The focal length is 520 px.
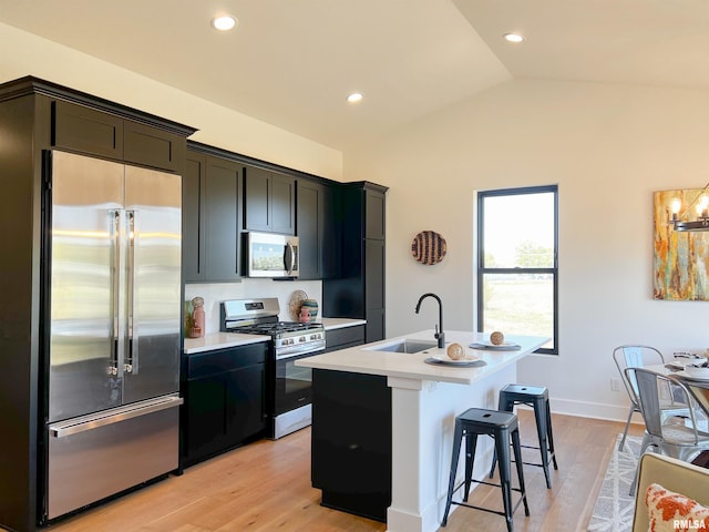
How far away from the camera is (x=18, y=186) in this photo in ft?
9.18

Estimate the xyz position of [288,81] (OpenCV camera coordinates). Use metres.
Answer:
(-0.58, -1.63, 4.57)

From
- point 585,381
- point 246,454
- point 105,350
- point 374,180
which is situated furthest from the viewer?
point 374,180

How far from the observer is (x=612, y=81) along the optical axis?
191 inches

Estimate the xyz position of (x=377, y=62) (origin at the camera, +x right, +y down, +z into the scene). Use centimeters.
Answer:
(20, -180, 456)

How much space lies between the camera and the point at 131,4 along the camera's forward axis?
3.15m

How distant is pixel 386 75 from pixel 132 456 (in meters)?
3.78

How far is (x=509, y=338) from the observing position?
396 cm

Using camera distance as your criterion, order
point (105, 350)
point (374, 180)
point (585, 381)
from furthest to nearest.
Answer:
point (374, 180) > point (585, 381) > point (105, 350)

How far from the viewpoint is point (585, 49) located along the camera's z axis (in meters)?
4.11

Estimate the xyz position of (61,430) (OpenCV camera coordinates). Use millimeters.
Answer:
(-1564, 878, 2754)

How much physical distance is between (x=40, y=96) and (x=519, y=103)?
4.39m

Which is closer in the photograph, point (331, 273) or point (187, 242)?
point (187, 242)

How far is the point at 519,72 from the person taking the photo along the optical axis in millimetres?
5160

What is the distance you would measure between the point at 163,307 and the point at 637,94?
4.56m

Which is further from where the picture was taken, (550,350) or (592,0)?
(550,350)

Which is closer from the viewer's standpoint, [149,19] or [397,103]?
[149,19]

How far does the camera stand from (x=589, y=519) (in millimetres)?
2926

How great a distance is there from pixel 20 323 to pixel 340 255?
142 inches

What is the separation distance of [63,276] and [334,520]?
2.00m

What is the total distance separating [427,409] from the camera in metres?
2.76

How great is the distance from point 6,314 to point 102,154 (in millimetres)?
1030

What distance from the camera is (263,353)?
14.1 ft
